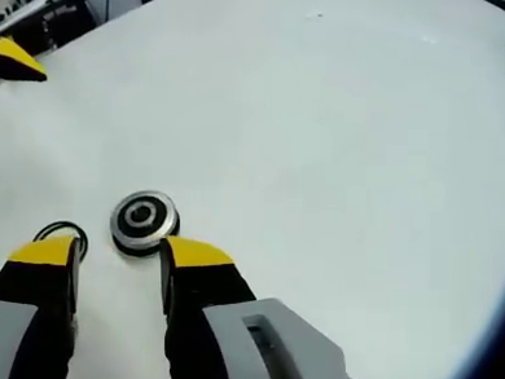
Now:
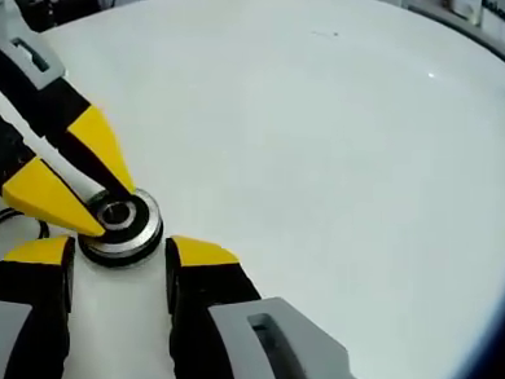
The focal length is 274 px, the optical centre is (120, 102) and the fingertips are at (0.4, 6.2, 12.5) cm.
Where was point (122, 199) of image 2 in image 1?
[143, 201]
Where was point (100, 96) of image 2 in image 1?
[108, 109]
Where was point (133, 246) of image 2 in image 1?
[156, 238]
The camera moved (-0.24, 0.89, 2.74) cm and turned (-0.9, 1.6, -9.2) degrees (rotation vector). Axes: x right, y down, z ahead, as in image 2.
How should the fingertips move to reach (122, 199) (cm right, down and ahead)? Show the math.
Same point in image 1: (143, 201)
Lens distortion: small
With the camera's turn undone = (143, 201) rotated by (0.9, -1.6, 9.2) degrees = (120, 198)
Disparity in x = 120 - 122 = -2 px, too small to triangulate
Depth by eye ≈ 13.1 cm
Right of the camera ≈ 0.1 cm
Down from the camera ≈ 4.9 cm
From the fingertips = (right, down, depth) - fingertips = (0.1, 4.9, 13.1) - (0.4, 6.2, 12.5) = (-0.3, -1.3, 0.6) cm
Between the fingers? maybe
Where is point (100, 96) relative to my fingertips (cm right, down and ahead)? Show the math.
Same point in image 1: (108, 109)
Lens distortion: small
With the camera's turn undone = (108, 109) rotated by (0.9, -1.6, 9.2) degrees = (100, 102)
Disparity in y = 102 - 96 = 6 px, too small to triangulate
Depth by eye ≈ 27.1 cm
Right of the camera = (x - centre x) × depth / focal length = (100 - 120) × 27.1 / 274 = -2.0 cm
Down from the camera = (y - centre y) × depth / focal length = (96 - 102) × 27.1 / 274 = -0.6 cm
From the fingertips = (right, down, depth) - fingertips = (-2.0, -0.6, 27.1) - (0.4, 6.2, 12.5) = (-2.4, -6.8, 14.6) cm
Between the fingers? no
